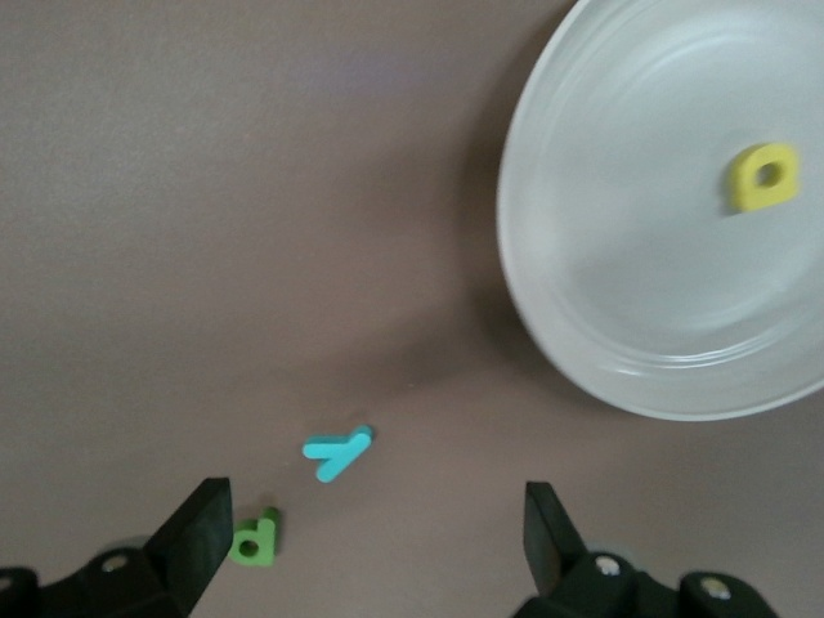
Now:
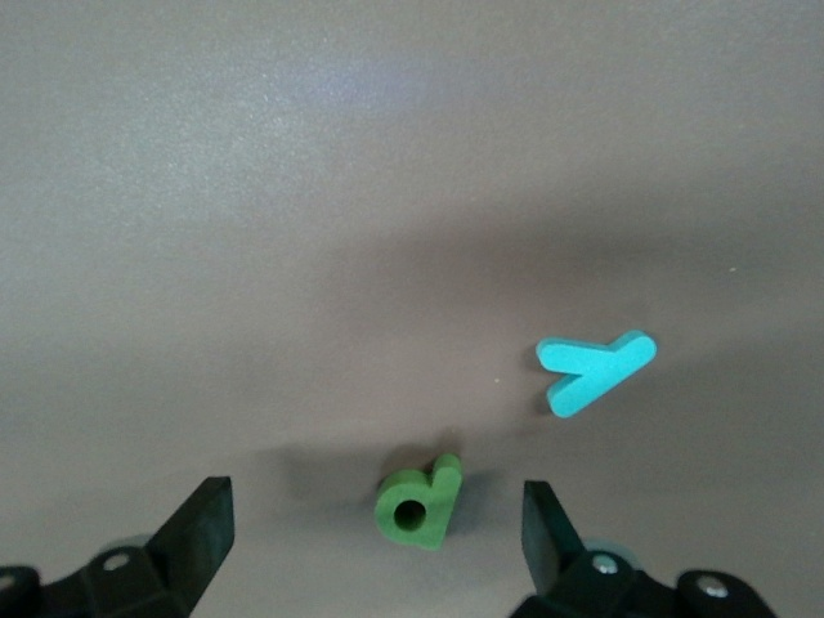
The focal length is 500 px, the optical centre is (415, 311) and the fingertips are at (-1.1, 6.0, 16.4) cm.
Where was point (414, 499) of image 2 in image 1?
[249, 539]
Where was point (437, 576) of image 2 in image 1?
[277, 578]
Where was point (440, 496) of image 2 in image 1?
[264, 535]
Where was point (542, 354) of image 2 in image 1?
[305, 450]
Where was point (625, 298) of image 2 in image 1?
[350, 410]
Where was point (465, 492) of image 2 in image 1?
[283, 528]
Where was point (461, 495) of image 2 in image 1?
[281, 529]
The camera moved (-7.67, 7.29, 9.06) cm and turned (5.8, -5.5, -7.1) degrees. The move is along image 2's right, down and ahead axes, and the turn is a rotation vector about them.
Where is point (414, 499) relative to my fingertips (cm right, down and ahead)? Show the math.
Match in image 1: (249, 539)
Lens distortion: small
With the camera's turn undone = (249, 539) rotated by (-5.8, 5.5, 7.1) degrees = (264, 575)
Disparity in x = 264 - 414 = -150 px
Pixels from centre = 264 - 415 = -151 px
Depth = (focal length * move right - pixels from centre * move ahead) / disparity = (500 * (-7.67) - (-151) * 9.06) / (-150) = (-3835 - (-1368.06)) / (-150) = -2466.94 / (-150) = 16.4 cm
Right of the camera = (x - centre x) * depth / focal length = (414 - 415) * 16.4 / 500 = 0.0 cm
Down from the camera = (y - centre y) * depth / focal length = (499 - 311) * 16.4 / 500 = 6.2 cm
From the fingertips = (right, down, depth) - fingertips = (0.0, 6.2, 16.4) - (-1.1, 6.0, 16.4) = (1.1, 0.2, 0.0) cm
Would the fingertips close on that exact spot? yes
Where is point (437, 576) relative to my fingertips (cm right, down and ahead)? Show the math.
Match in image 1: (277, 578)
Lens distortion: small
With the camera's turn undone = (277, 578) rotated by (-5.8, 5.5, 7.1) degrees = (285, 622)
Disparity in x = 285 - 437 = -152 px
Pixels from centre = 285 - 415 = -130 px
Depth = (focal length * move right - pixels from centre * move ahead) / disparity = (500 * (-7.67) - (-130) * 9.06) / (-152) = (-3835 - (-1177.8)) / (-152) = -2657.2 / (-152) = 17.5 cm
Right of the camera = (x - centre x) * depth / focal length = (437 - 415) * 17.5 / 500 = 0.8 cm
Down from the camera = (y - centre y) * depth / focal length = (576 - 311) * 17.5 / 500 = 9.3 cm
From the fingertips = (right, down, depth) - fingertips = (0.8, 9.3, 17.5) - (-1.1, 6.0, 16.4) = (1.9, 3.3, 1.1) cm
Would the fingertips close on that exact spot? no
